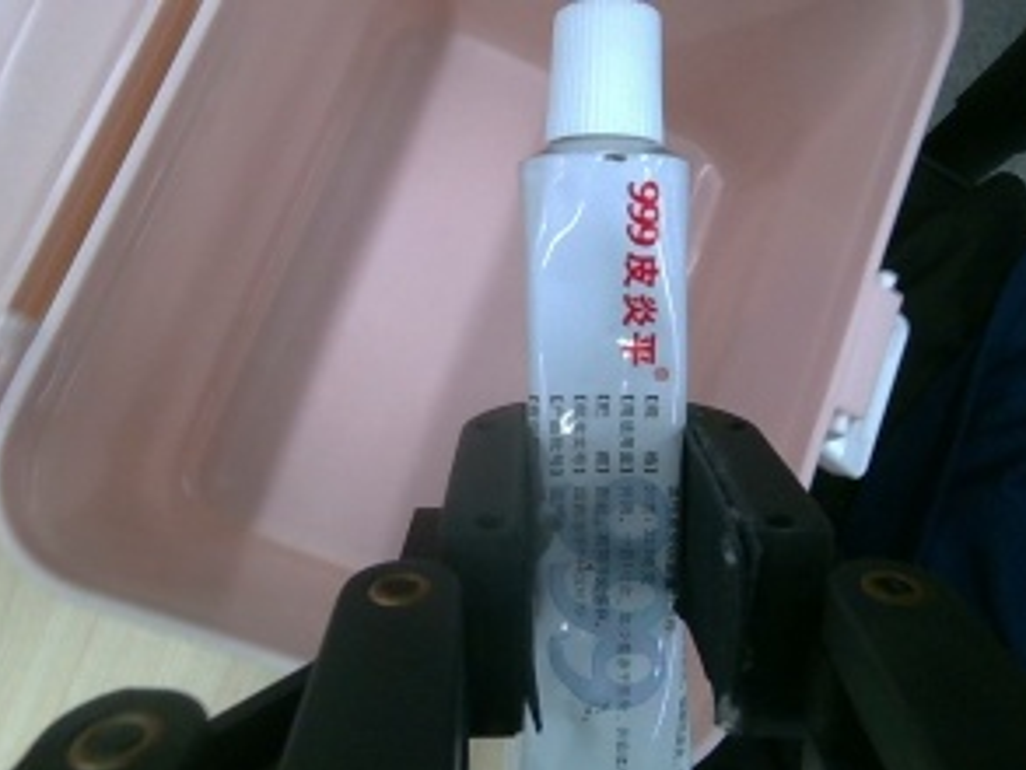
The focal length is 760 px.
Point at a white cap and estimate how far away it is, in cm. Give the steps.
Location: (607, 113)
Endpoints: (551, 71), (660, 71)
Size in pixels = 660 − 551 = 109 px
True size ≈ 1.4 cm
Distance from the camera = focal length × true size / size in pixels = 760 × 1.4 / 109 = 9.8 cm
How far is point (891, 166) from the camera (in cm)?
18.5
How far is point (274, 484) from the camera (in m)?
0.27
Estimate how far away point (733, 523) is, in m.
0.08
